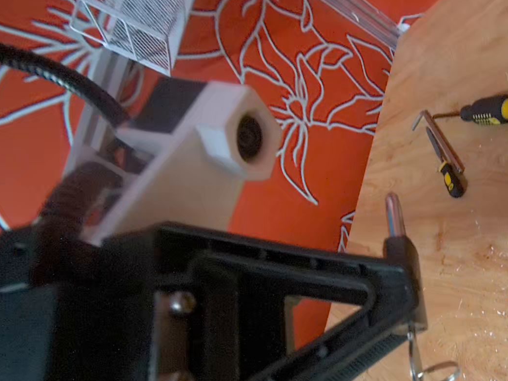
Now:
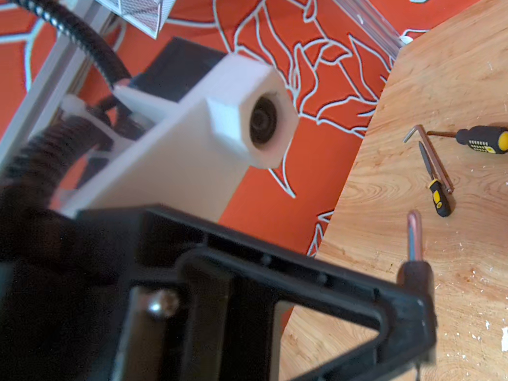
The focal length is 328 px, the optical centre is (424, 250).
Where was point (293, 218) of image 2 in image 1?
[318, 224]
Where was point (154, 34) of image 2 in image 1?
[168, 72]
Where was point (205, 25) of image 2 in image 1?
[211, 54]
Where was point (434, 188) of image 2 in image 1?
[444, 171]
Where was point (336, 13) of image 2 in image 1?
[331, 16]
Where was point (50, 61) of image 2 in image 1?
[85, 114]
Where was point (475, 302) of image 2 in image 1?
[496, 278]
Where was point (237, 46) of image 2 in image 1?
[244, 68]
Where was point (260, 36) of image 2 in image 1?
[263, 54]
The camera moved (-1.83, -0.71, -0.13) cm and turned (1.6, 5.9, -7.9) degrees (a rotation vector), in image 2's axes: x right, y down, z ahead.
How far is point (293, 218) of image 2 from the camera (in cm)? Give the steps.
In image 1: (318, 224)
Lens distortion: small
With the camera's turn undone = (318, 224) rotated by (-1.6, -5.9, 7.9) degrees = (284, 215)
Disparity in x = 284 − 293 = -9 px, too small to triangulate
Depth ≈ 69.2 cm
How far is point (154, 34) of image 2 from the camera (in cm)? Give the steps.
In image 1: (168, 72)
Lens distortion: small, but non-square pixels can throw off triangulation
Depth ≈ 49.5 cm
